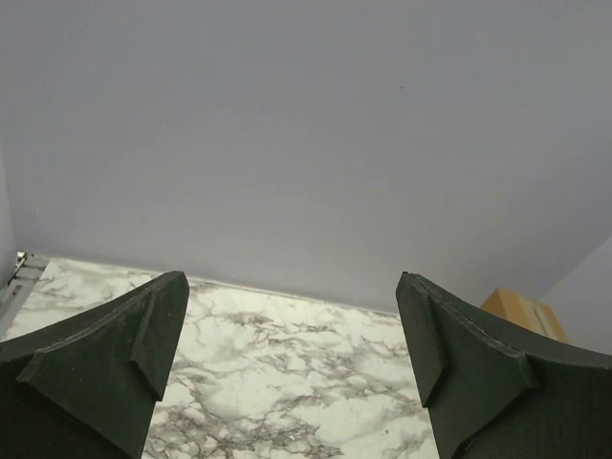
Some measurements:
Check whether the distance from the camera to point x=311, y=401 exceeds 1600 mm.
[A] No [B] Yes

A

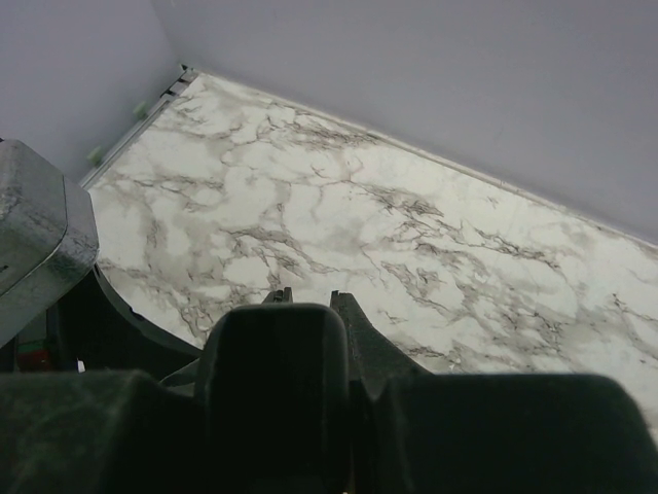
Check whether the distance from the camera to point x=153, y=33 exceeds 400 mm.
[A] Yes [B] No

A

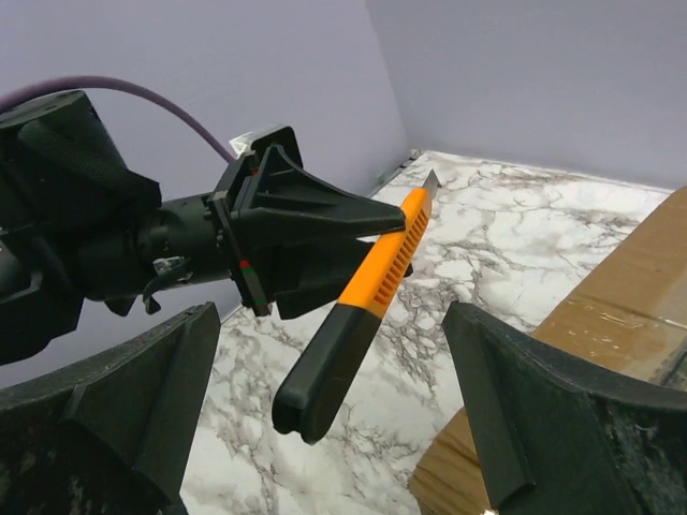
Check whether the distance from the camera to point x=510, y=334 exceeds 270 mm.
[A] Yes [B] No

B

